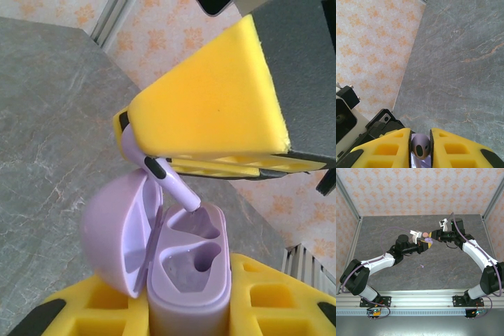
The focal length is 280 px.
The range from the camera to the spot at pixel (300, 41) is 7.2 centimetres.
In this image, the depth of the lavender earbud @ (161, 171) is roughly 7.9 centimetres.
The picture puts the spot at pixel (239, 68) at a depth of 6.5 centimetres.
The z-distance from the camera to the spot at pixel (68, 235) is 31.9 centimetres.
